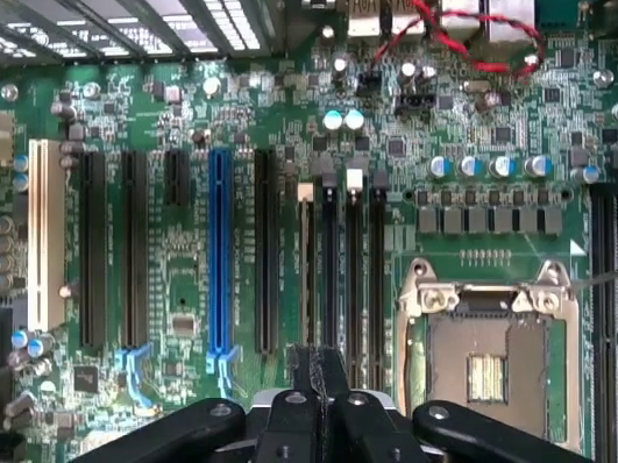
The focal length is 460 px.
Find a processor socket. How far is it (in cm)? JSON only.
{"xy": [488, 363], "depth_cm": 19.7}
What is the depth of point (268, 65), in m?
0.210
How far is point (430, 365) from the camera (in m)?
0.200
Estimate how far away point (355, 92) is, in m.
0.206
